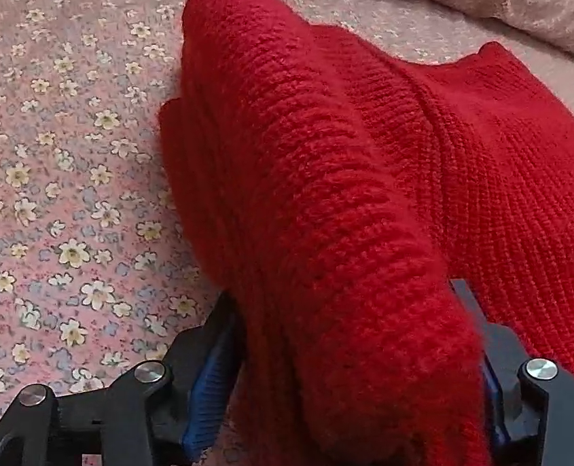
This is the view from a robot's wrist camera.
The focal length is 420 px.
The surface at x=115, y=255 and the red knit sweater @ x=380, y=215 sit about 10.8 cm from each other.
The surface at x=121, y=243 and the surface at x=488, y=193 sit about 14.0 cm from each other.
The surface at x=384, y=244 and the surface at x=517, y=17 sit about 48.0 cm from each other.
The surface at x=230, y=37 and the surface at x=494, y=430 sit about 12.6 cm from each other.
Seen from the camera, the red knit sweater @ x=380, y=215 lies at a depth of 8.8 cm.
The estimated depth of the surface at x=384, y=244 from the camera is 8.6 cm.
